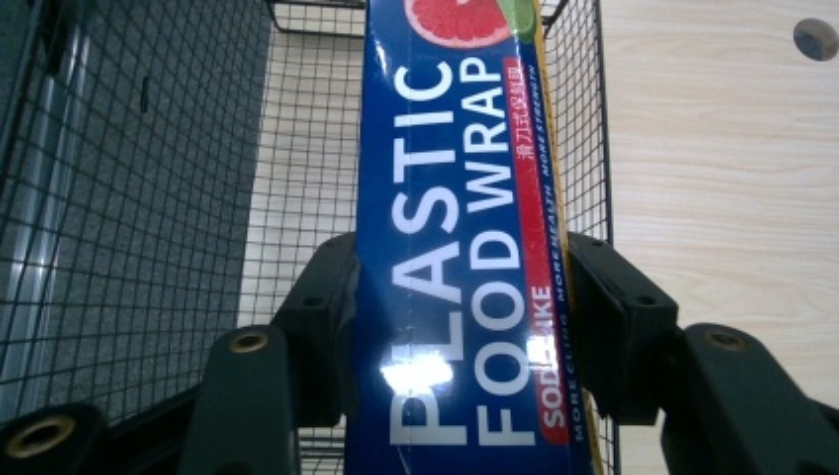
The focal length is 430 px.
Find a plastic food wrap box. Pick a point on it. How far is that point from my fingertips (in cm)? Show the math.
Where the fingertips would meet: at (458, 262), depth ≈ 11.2 cm
Plastic food wrap box: at (466, 246), depth ≈ 8.8 cm
Ahead = object depth − fingertip depth = 8.8 − 11.2 = -2.4 cm
Right of the fingertips ≈ -0.1 cm
Down from the fingertips ≈ -0.5 cm
Distance = √(ahead² + right² + down²) = √((-2.4)² + (-0.1)² + (-0.5)²) = 2.5 cm
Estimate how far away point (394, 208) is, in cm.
9.2
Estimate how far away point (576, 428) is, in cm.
7.5
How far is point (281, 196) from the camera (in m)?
0.361
